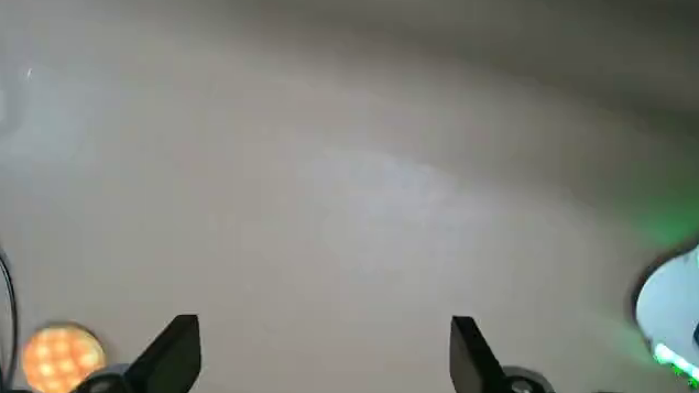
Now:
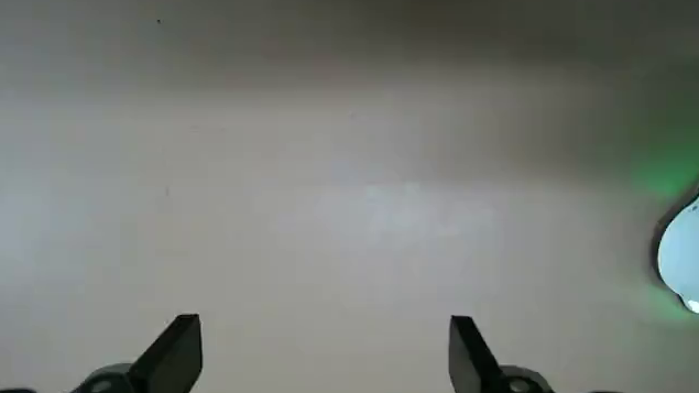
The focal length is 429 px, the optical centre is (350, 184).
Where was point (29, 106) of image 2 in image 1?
[97, 7]
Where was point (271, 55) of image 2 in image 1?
[326, 15]
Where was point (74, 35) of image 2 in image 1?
out of view
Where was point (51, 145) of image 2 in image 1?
[107, 48]
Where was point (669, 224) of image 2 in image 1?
[655, 271]
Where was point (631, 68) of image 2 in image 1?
[660, 112]
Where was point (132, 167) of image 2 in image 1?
[175, 87]
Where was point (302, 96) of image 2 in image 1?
[345, 60]
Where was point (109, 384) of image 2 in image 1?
on the gripper
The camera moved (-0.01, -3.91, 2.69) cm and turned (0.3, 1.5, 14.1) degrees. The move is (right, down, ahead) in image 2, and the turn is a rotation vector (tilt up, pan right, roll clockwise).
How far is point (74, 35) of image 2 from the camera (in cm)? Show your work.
In image 1: out of view, so can't triangulate
Estimated depth ≈ 44.2 cm
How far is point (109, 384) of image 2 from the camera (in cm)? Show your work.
In image 1: it moves with the camera, so can't triangulate
Estimated depth ≈ 9.7 cm
